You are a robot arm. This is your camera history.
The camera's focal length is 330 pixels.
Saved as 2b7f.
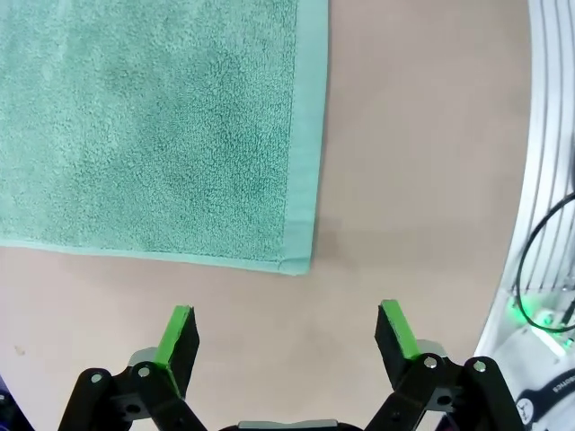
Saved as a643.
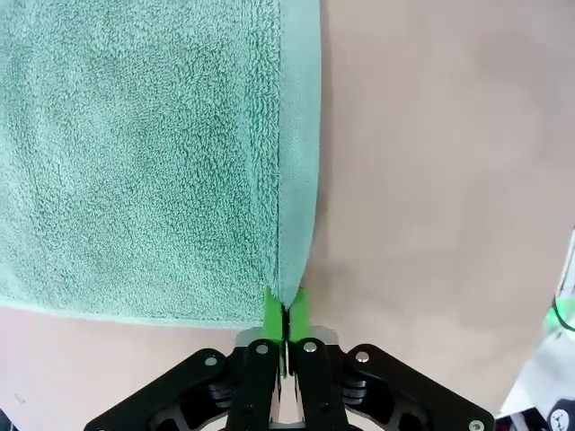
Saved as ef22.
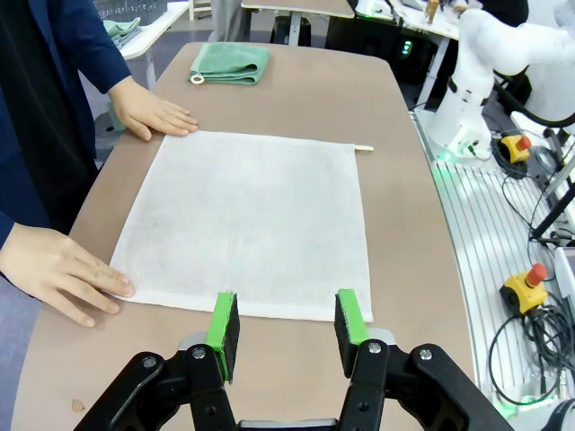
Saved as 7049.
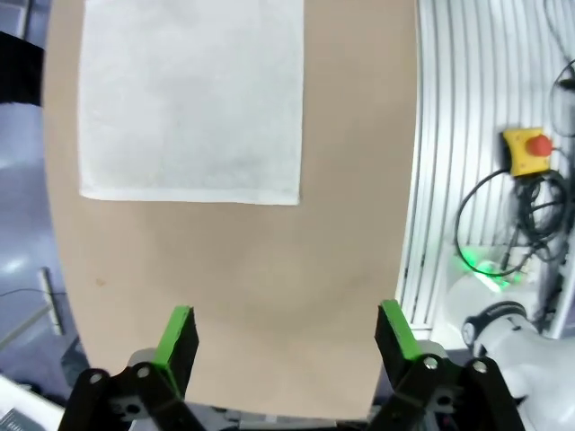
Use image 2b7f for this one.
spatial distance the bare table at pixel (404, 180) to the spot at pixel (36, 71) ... 0.29 m
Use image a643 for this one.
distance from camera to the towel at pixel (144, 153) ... 0.14 m
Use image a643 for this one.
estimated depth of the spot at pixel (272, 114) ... 0.13 m
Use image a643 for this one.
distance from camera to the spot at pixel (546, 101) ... 0.12 m
